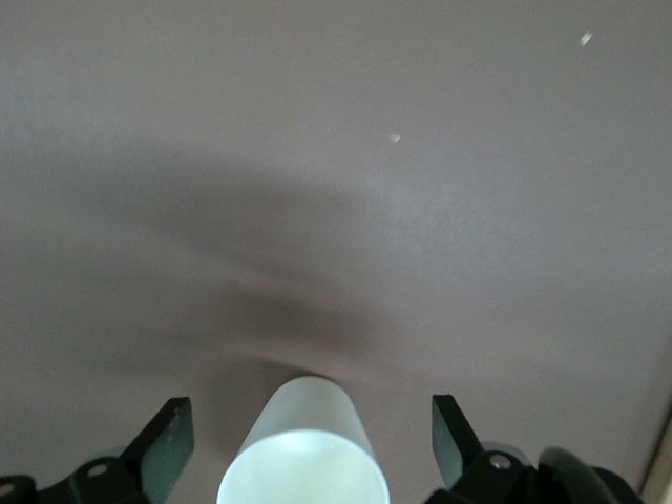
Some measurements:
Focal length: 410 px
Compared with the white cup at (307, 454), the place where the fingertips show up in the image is higher.
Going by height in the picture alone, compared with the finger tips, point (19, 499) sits lower.
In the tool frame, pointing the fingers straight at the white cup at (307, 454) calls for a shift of 0.8 cm left and 7.7 cm down.
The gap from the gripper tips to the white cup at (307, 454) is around 11.4 cm.
